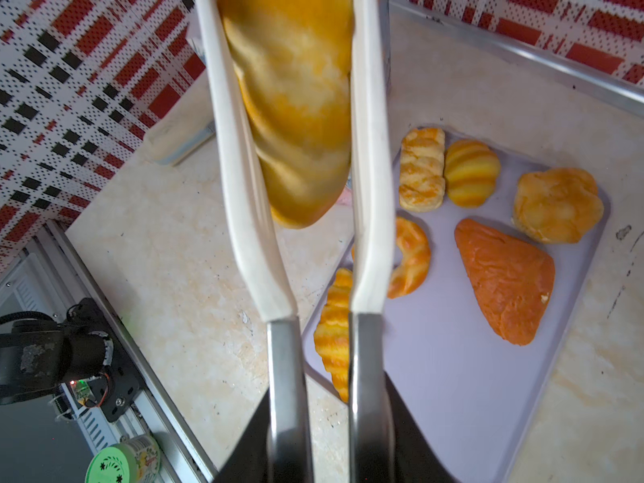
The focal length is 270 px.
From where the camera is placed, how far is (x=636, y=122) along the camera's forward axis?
34.3 centimetres

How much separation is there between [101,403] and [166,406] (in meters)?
0.103

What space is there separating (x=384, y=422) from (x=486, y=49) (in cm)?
55.1

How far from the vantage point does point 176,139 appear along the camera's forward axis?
48.6cm

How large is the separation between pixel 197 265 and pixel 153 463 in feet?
0.848

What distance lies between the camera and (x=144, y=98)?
0.578 metres

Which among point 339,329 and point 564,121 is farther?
point 564,121

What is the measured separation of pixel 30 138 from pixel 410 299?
2.263 ft

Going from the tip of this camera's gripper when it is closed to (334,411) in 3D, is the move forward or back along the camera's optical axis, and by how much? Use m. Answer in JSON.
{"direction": "forward", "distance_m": 0.259}

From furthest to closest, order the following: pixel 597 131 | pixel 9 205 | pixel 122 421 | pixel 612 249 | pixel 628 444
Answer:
1. pixel 9 205
2. pixel 122 421
3. pixel 597 131
4. pixel 612 249
5. pixel 628 444

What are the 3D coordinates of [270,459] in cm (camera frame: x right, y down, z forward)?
(-1.1, 4.5, 6.1)

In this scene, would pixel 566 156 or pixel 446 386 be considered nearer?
pixel 446 386

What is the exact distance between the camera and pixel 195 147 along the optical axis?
0.508 meters

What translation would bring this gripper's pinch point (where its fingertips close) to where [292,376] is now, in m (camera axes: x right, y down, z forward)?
(-0.008, -0.020, -0.033)

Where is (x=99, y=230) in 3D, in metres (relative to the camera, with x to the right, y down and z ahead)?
(-0.432, -0.021, 0.534)

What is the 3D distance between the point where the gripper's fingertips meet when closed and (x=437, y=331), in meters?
0.292

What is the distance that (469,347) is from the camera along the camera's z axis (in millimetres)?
329

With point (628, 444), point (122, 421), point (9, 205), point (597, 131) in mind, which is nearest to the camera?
point (628, 444)

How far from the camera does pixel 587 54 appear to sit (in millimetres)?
390

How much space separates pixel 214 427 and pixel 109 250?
36.2 cm

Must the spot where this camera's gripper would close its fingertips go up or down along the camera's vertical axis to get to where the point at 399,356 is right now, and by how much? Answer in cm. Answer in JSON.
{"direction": "down", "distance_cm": 8.8}

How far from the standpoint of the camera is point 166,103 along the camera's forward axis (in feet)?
2.022

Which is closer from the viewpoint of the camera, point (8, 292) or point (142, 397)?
point (142, 397)

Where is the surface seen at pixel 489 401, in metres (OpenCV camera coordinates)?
(0.193, 0.173, 0.311)

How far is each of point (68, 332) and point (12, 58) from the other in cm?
40.0

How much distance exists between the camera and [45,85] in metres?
0.461

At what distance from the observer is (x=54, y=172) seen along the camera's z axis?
1.766 ft
